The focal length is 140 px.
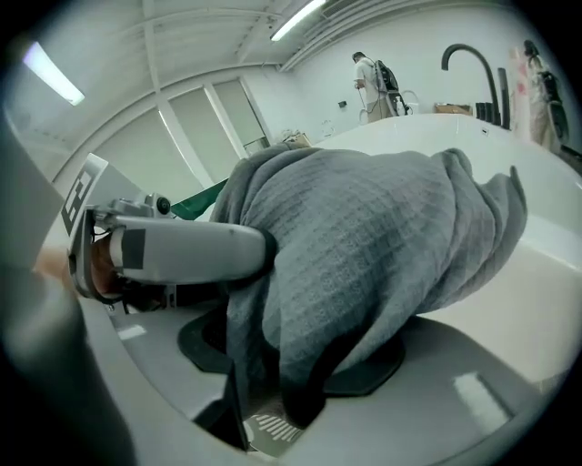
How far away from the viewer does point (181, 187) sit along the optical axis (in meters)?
2.06

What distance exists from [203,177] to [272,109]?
217.9 centimetres

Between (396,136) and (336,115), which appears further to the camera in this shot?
(336,115)

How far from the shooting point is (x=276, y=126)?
108.75 inches

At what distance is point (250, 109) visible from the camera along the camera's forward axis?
8.163ft

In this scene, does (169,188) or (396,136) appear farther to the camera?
(169,188)

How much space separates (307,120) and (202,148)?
272.0 centimetres

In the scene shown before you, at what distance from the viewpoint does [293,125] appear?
9.691 ft

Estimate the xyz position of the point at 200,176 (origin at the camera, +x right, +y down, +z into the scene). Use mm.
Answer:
(-1717, -972, 2211)

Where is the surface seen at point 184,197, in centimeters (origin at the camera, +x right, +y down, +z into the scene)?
(-198.2, -56.8, 211.4)

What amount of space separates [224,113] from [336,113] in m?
2.56

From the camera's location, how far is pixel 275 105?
2597 mm

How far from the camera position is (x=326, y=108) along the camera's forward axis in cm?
275.7

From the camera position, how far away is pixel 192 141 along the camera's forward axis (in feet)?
6.55

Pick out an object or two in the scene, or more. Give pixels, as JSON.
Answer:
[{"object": "person", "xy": [367, 77]}]

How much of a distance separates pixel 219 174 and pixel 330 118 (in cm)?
298.9

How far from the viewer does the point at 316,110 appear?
295.4 centimetres

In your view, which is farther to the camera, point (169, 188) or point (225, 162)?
point (225, 162)
